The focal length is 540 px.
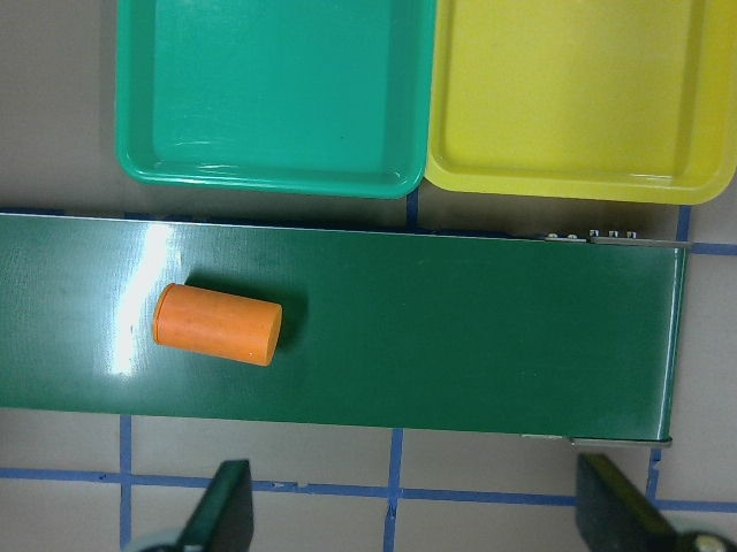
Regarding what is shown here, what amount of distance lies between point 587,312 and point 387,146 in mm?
207

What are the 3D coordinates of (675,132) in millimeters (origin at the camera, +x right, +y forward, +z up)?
(259, 454, 122)

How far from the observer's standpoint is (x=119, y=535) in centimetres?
49.6

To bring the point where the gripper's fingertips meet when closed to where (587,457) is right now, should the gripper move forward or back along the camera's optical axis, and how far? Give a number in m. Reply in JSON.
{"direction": "back", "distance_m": 0.020}

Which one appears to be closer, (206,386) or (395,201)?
(206,386)

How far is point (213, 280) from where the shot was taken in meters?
0.406

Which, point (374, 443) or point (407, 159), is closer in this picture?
point (407, 159)

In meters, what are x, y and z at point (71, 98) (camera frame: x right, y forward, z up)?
(-0.253, 0.453, 0.151)

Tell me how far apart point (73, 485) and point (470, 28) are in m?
0.538

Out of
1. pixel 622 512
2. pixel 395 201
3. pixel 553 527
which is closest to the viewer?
pixel 622 512

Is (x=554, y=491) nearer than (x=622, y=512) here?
No

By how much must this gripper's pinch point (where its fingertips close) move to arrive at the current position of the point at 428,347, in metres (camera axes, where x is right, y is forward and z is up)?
(0.033, 0.250, 0.003)

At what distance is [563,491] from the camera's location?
1.612 feet

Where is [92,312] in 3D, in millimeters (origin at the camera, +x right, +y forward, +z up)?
(-213, 409, -28)

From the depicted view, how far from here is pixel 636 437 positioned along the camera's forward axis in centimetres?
41.6

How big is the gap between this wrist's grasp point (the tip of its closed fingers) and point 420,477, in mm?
355

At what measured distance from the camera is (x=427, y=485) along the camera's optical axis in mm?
491

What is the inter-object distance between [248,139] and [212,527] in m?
0.386

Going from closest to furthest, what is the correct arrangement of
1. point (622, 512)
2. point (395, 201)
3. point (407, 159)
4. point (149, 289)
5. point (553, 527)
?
point (622, 512), point (149, 289), point (407, 159), point (395, 201), point (553, 527)

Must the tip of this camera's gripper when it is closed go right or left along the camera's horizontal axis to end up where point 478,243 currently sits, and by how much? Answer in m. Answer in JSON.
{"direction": "right", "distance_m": 0.068}

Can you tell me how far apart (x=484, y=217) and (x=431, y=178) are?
6.6 centimetres

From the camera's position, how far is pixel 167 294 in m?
0.380

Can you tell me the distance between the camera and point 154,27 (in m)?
0.443

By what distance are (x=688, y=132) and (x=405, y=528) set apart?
428 millimetres

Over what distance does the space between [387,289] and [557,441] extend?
22.6cm

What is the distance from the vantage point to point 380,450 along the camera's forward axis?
1.597ft

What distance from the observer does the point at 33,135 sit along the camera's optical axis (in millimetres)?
456
